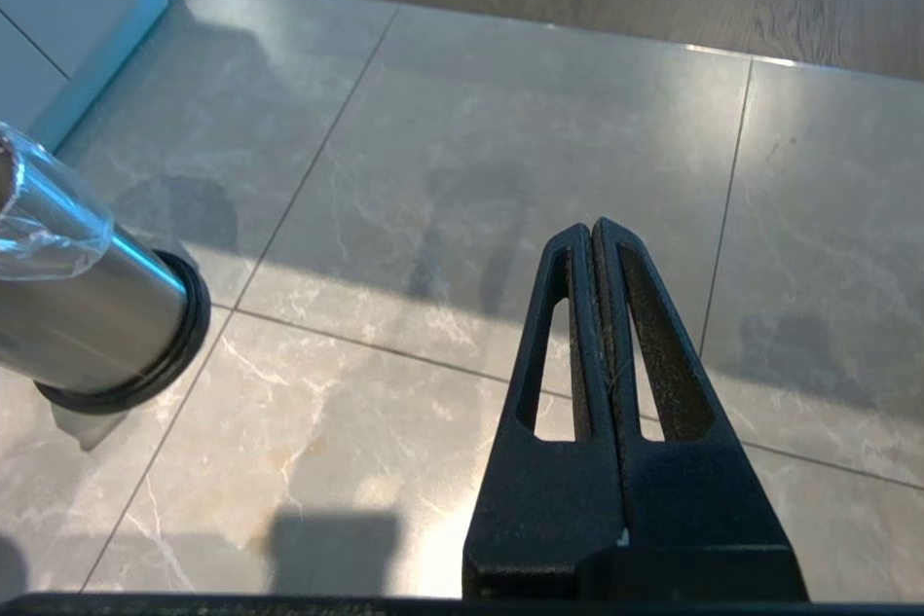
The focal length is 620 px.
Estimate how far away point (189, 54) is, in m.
1.026
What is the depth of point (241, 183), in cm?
90.2
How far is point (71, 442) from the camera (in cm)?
74.6
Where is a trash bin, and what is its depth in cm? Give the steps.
Location: (48, 296)
Opposite edges: (19, 372), (76, 174)
Apparent size = √((76 - 19)² + (372 - 174)²) = 206 px
True size ≈ 21.5 cm
Distance from the camera = focal length × true size / apparent size = 620 × 21.5 / 206 = 64.7 cm
